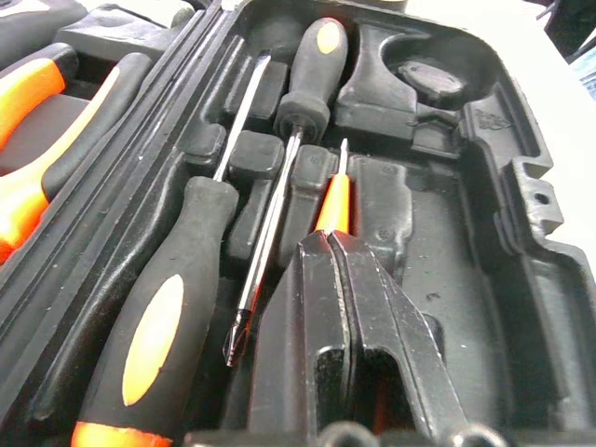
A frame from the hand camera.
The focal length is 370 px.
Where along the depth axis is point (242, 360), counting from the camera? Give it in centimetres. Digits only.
9.5
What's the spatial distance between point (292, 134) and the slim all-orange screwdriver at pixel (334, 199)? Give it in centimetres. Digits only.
3.7
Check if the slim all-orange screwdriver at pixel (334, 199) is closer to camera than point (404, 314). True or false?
false
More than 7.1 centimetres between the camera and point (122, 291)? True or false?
true
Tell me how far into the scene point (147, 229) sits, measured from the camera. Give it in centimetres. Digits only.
10.4
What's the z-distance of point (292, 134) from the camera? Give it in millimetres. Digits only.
142
